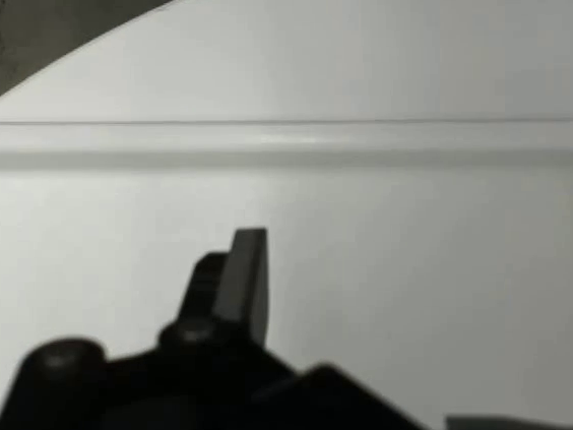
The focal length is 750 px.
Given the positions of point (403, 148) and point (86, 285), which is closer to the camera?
point (403, 148)

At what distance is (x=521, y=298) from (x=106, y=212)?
0.590 feet

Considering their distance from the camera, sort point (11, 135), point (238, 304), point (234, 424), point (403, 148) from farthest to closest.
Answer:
point (11, 135) > point (403, 148) > point (238, 304) > point (234, 424)

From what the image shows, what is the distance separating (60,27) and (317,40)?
2.949 ft

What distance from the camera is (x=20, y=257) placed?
0.333m

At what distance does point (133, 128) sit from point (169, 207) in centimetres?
3.7

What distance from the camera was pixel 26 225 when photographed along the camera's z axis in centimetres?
33.5

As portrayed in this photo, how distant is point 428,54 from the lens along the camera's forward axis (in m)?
0.323

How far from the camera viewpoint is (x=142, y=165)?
1.070 ft

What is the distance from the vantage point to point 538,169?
1.008 ft

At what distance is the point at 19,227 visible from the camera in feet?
1.099

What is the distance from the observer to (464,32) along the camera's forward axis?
32.2 cm

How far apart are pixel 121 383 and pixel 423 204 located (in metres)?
0.219

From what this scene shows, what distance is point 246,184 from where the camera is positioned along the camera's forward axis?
323mm

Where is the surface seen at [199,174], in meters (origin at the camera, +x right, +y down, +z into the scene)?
(-0.038, -0.018, 0.326)

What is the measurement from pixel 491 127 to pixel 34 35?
3.237 ft

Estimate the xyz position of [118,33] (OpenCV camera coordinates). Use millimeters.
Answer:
(-78, -85, 346)

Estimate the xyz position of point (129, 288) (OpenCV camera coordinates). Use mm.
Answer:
(-66, 31, 324)

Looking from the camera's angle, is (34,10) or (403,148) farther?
(34,10)

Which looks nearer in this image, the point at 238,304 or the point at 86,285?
the point at 238,304

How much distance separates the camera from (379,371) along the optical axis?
305mm

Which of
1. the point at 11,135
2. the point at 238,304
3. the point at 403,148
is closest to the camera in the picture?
the point at 238,304
